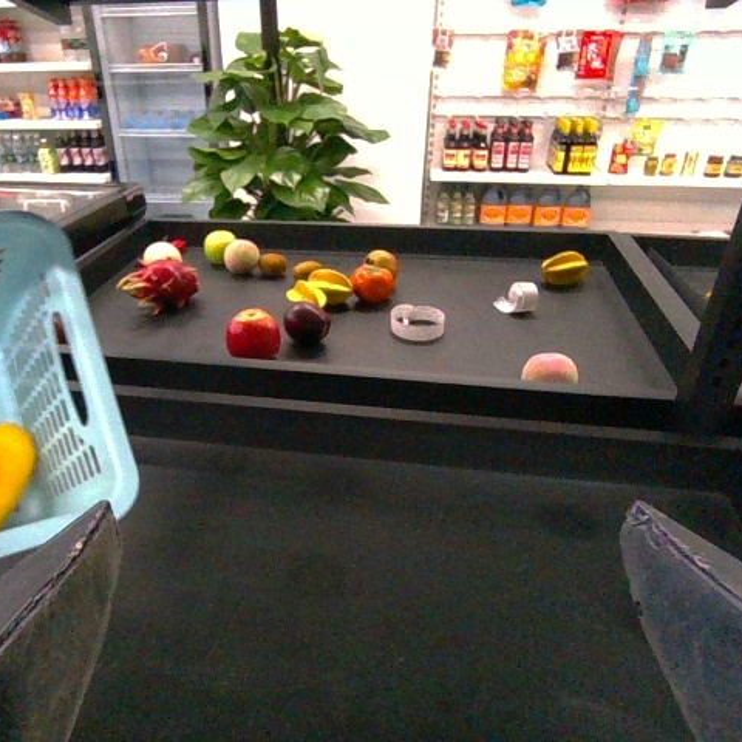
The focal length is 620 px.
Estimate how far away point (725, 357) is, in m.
0.716
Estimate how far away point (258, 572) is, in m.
0.655
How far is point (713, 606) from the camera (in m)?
0.078
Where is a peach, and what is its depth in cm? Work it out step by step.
Position in the image: (547, 367)
Edges: (525, 366), (577, 368)
Size in pixels = sqrt((577 - 525)^2 + (368 - 366)^2) = 52 px
True size ≈ 7.7 cm
Distance from the camera = focal length * true size / size in pixels = 620 * 7.7 / 52 = 91.8 cm
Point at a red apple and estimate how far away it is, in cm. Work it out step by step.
Position in the image: (252, 328)
Edges: (226, 333), (280, 333)
Size in pixels = 280 - 226 = 54 px
True size ≈ 8.9 cm
Distance from the camera = focal length * true size / size in pixels = 620 * 8.9 / 54 = 102.2 cm
